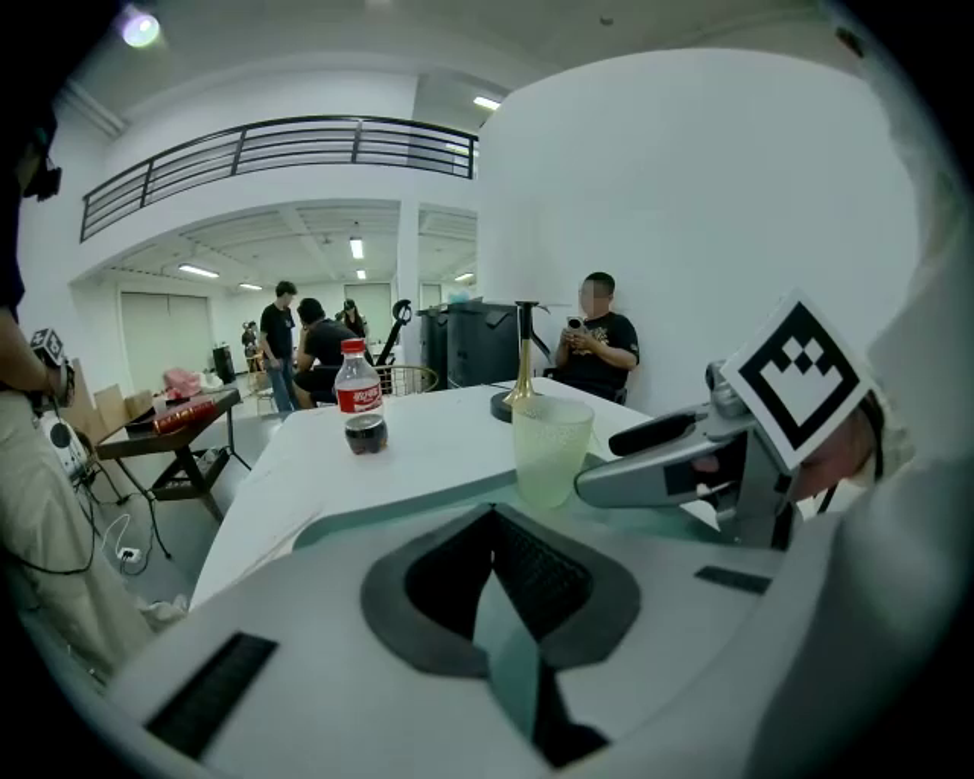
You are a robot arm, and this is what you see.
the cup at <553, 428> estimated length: 11.4 centimetres
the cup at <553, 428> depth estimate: 17.9 centimetres
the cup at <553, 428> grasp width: 6.5 centimetres
